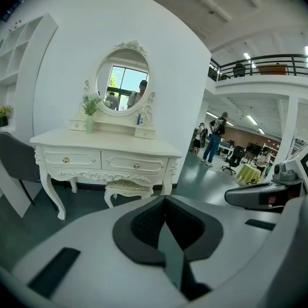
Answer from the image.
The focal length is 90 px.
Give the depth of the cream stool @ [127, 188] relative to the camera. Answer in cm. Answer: The distance between the lens and the cream stool @ [127, 188] is 67.5 centimeters.
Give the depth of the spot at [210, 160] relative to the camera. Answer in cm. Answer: The distance between the lens and the spot at [210, 160] is 293.6 centimeters.
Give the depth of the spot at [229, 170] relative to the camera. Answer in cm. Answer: The distance between the lens and the spot at [229, 170] is 297.6 centimeters.
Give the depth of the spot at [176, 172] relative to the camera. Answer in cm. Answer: The distance between the lens and the spot at [176, 172] is 124.0 centimeters.
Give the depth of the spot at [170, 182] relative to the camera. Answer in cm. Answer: The distance between the lens and the spot at [170, 182] is 65.7 centimeters.
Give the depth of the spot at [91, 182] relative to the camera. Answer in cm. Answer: The distance between the lens and the spot at [91, 182] is 98.3 centimeters.
